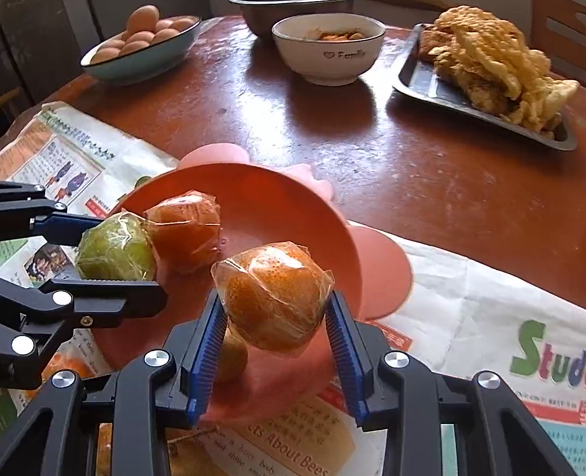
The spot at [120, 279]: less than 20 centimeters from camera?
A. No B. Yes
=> B
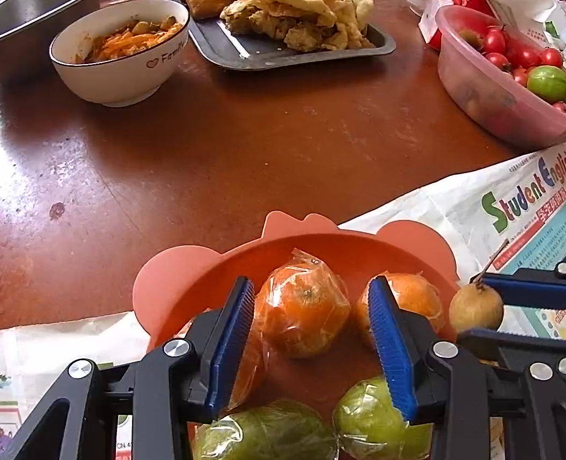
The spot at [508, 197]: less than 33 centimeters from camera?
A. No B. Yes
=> B
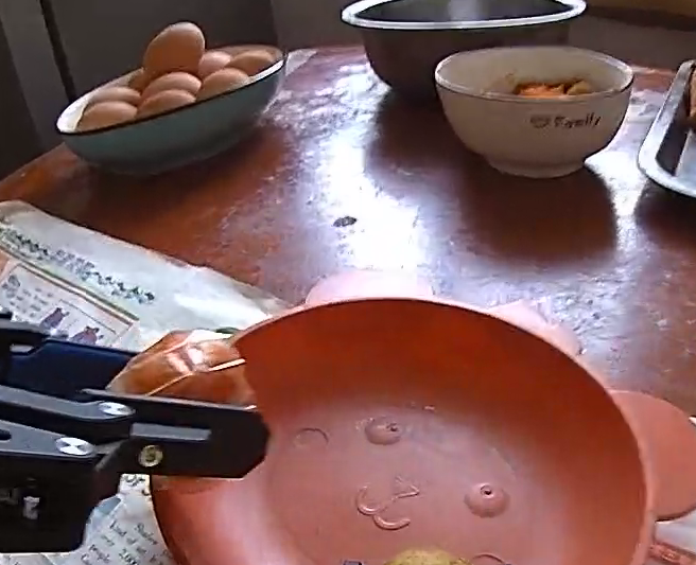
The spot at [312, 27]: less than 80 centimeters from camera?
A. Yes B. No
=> B
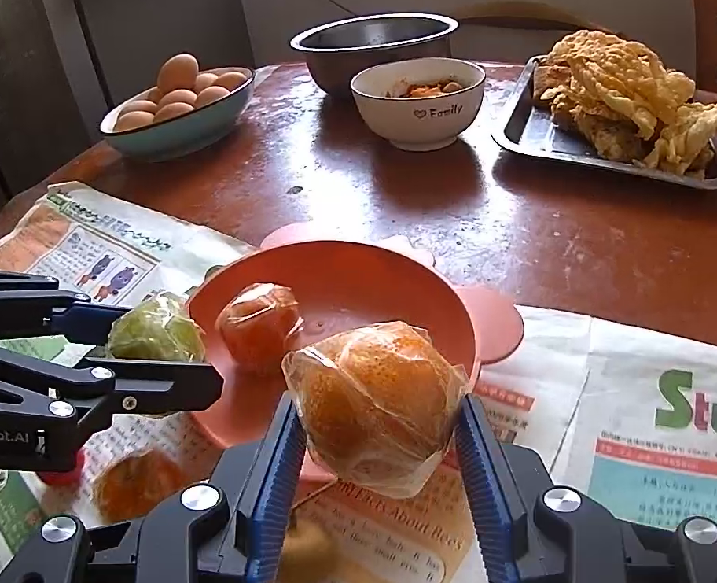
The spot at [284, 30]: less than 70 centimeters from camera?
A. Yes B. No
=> B
